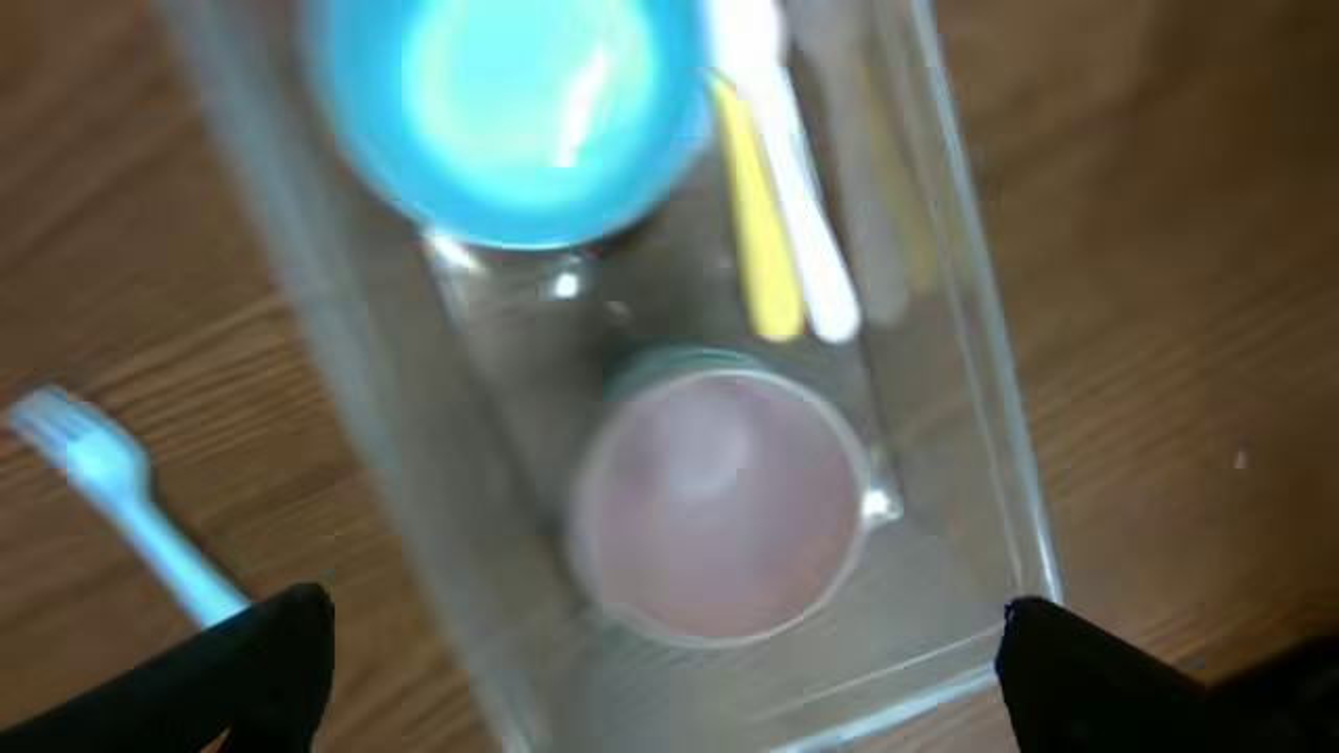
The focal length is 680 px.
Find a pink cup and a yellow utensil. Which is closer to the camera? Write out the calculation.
Pink cup: pixel (710, 503), depth ~ 18.4 cm
Yellow utensil: pixel (758, 231), depth ~ 27.7 cm
Comparison: 18.4 < 27.7
Closer to the camera: pink cup
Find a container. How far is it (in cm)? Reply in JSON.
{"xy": [982, 419], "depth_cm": 30.9}
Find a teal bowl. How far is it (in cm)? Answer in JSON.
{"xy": [511, 105], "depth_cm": 25.4}
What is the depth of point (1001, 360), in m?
0.304
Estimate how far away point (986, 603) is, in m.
0.328
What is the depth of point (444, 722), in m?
0.319
